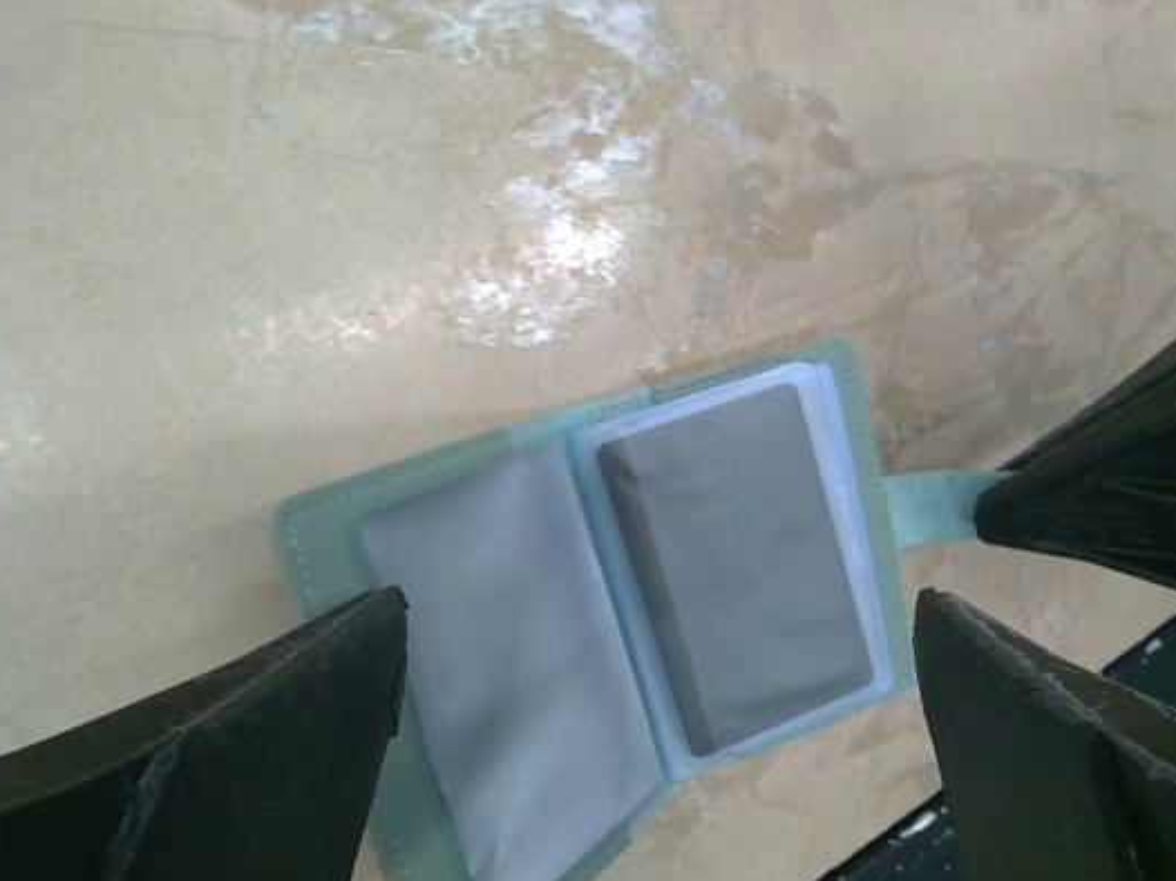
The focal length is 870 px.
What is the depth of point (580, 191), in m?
0.213
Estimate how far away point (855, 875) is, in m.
0.257
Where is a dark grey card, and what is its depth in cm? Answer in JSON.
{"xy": [718, 490], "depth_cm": 22.0}
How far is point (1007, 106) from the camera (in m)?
0.274
